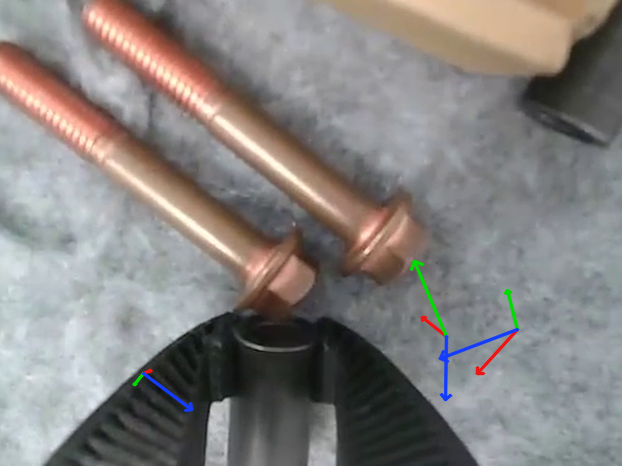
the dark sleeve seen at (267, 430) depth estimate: 11.6 cm
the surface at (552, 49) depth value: 8.2 cm
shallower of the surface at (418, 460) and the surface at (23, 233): the surface at (418, 460)
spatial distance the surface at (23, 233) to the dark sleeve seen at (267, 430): 7.2 cm
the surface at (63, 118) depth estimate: 11.2 cm
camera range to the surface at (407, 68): 11.7 cm
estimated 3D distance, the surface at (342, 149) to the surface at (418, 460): 6.4 cm
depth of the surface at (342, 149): 12.1 cm
